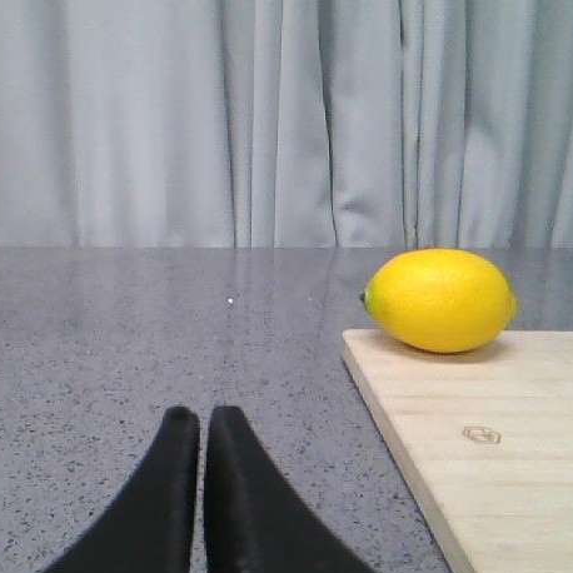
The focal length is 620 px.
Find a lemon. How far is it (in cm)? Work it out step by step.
Location: (438, 299)
Edge pixels: (392, 259), (492, 339)
Size in the image = sqrt((492 - 392)^2 + (339 - 259)^2) = 128 px
Actual size: about 7.6 cm
Depth = focal length * actual size / size in the image = 620 * 7.6 / 128 = 36.8 cm
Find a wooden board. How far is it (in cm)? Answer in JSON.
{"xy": [492, 431], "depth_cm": 30.8}
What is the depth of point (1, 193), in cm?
73.6
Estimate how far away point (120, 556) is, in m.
0.068
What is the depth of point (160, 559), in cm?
6.8
